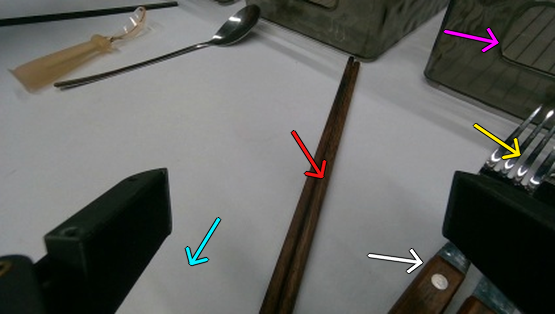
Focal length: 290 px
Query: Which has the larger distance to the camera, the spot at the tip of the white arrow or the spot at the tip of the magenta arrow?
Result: spot at the tip of the magenta arrow
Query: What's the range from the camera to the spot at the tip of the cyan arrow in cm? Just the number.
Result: 13
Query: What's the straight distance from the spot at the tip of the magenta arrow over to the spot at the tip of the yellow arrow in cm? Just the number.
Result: 6
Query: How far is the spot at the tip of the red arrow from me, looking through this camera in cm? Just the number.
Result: 15
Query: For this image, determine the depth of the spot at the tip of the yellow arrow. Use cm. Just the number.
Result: 15
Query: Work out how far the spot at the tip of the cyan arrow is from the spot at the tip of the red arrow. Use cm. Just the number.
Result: 8
